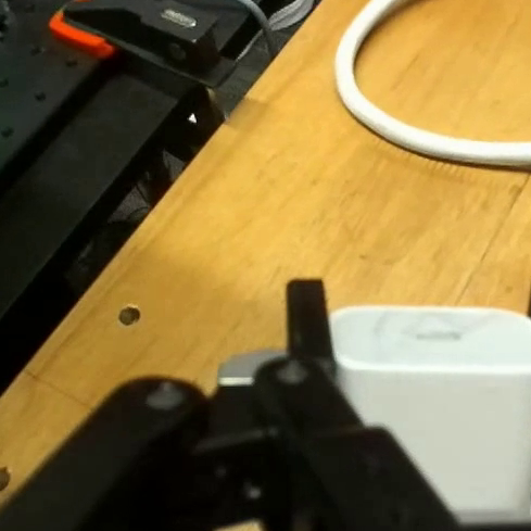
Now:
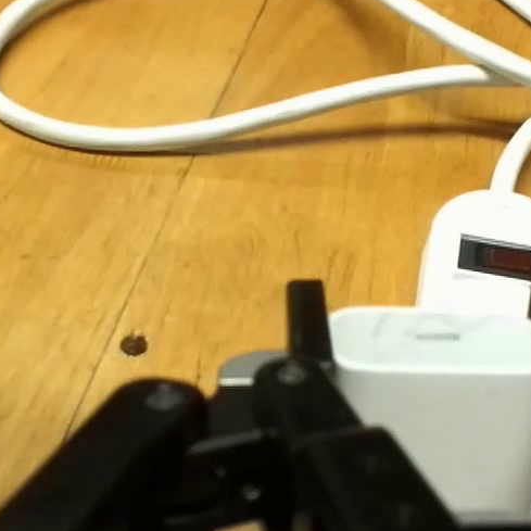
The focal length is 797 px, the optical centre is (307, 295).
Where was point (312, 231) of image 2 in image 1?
out of view
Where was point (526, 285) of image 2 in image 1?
out of view
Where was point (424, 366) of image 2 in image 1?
moved
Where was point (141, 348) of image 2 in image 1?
hidden
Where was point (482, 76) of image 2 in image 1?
out of view
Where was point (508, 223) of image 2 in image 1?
out of view
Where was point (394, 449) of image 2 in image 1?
on the gripper
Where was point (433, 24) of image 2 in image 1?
out of view
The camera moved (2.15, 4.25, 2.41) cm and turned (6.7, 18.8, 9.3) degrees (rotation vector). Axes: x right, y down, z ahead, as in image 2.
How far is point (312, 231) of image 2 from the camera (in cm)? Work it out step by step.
Match in image 1: out of view, so can't triangulate
Depth by eye ≈ 31.5 cm
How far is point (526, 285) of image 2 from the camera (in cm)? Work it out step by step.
Match in image 1: out of view, so can't triangulate
Depth by eye ≈ 25.7 cm
